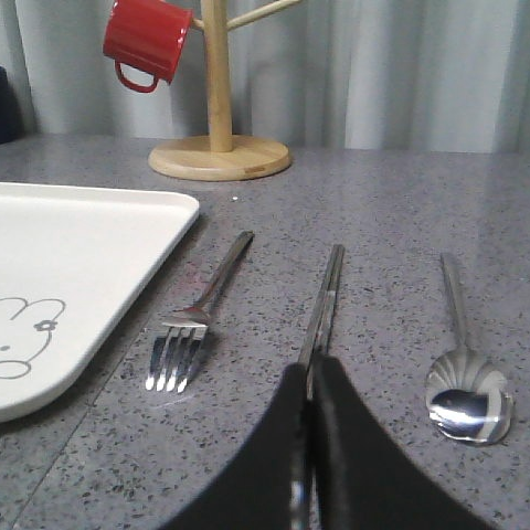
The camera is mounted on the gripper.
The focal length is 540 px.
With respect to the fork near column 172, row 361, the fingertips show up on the right side of the frame.
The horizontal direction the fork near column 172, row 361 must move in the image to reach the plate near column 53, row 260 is left.
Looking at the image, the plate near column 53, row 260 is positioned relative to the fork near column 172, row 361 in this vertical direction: up.
